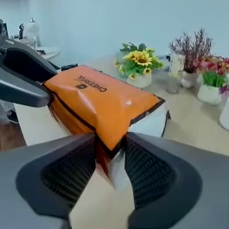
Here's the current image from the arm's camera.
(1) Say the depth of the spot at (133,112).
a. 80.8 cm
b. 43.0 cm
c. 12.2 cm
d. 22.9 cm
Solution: c
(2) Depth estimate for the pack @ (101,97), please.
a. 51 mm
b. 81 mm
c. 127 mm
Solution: c
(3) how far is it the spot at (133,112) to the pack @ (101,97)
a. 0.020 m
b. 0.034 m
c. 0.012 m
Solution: b
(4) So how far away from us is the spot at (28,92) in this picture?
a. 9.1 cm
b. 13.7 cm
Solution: b
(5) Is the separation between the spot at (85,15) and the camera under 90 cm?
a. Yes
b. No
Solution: b
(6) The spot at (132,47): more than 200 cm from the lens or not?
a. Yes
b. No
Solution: b
